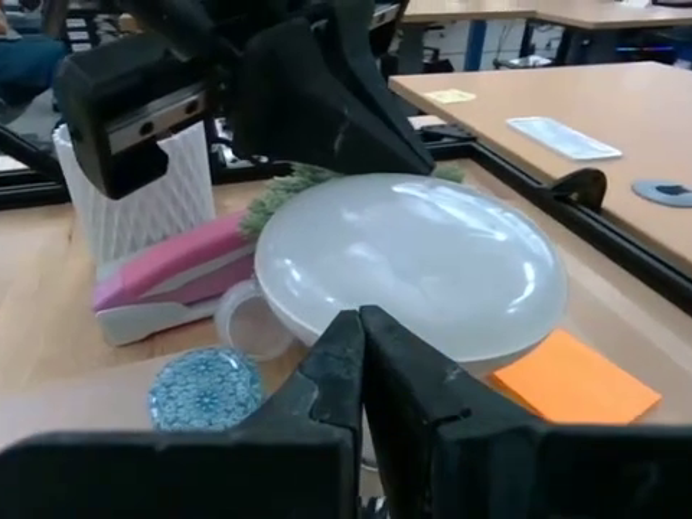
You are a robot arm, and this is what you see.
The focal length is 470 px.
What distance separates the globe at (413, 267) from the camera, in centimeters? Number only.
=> 13.8
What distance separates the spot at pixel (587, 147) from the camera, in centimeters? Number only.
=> 68.5
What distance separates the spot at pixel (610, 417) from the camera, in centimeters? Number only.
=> 29.4
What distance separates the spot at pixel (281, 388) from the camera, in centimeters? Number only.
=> 6.9
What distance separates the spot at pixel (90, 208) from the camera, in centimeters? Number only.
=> 35.8
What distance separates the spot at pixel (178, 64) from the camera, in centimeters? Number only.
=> 15.2
